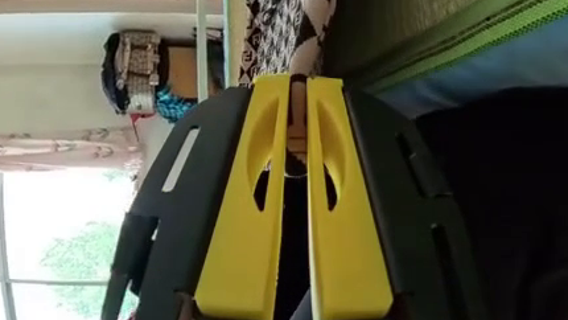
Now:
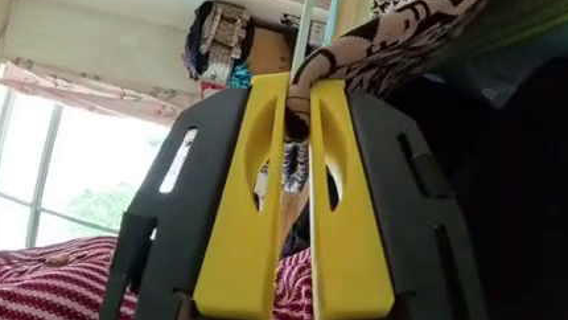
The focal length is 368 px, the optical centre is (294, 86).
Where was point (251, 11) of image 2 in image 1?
[160, 32]
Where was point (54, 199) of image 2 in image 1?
[21, 265]
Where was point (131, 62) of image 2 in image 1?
[56, 111]
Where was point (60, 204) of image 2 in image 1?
[29, 268]
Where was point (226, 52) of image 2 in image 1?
[143, 81]
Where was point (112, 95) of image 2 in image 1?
[46, 150]
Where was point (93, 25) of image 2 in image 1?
[10, 83]
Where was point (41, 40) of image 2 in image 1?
out of view
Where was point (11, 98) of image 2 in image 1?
out of view
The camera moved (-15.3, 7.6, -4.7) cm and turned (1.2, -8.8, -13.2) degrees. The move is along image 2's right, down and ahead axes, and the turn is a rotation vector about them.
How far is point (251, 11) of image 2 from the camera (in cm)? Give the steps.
In image 1: (160, 32)
Lens distortion: too large to triangulate
Depth ≈ 294.4 cm
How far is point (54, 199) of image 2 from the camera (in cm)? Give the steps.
In image 1: (21, 265)
Lens distortion: too large to triangulate
Depth ≈ 316.8 cm
